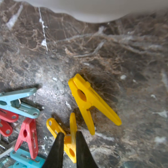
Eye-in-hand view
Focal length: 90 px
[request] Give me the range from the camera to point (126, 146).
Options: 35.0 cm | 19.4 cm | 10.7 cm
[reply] 10.7 cm
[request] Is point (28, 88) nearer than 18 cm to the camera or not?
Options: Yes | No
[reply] Yes
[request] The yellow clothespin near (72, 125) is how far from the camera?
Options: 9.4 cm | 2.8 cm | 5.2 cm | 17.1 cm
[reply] 9.4 cm
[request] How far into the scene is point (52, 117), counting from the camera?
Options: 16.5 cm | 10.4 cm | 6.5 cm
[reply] 10.4 cm
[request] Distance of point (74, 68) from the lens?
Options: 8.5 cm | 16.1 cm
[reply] 8.5 cm
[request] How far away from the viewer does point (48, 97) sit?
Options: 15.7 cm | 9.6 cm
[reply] 9.6 cm
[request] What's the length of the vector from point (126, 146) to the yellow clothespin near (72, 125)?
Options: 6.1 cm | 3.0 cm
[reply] 6.1 cm
